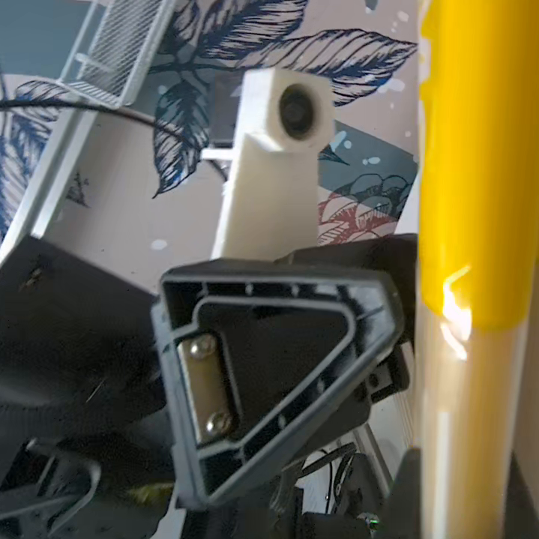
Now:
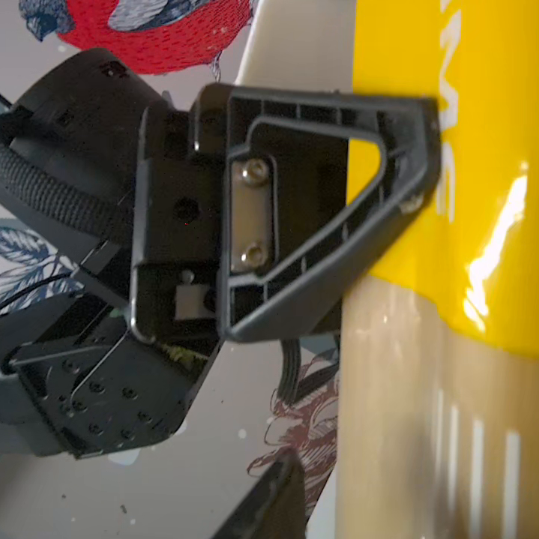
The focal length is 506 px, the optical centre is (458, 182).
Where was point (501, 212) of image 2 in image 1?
moved
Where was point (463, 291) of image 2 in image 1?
moved
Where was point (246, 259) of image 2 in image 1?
moved
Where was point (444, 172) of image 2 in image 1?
moved
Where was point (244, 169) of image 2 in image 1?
moved
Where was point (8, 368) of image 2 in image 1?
moved
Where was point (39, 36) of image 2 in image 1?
out of view
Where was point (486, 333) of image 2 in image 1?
moved
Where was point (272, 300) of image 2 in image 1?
moved
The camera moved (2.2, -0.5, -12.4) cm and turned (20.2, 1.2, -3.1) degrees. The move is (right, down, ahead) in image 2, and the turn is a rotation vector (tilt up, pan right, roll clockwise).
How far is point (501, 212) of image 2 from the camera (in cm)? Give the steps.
Same point in image 1: it moved, so can't triangulate
Estimated depth ≈ 7.6 cm
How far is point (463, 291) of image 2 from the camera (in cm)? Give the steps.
Same point in image 1: it moved, so can't triangulate
Estimated depth ≈ 7.9 cm
